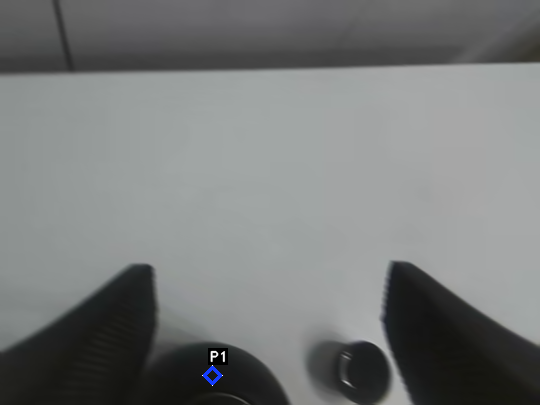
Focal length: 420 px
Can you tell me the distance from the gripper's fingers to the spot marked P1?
roughly 19.3 cm
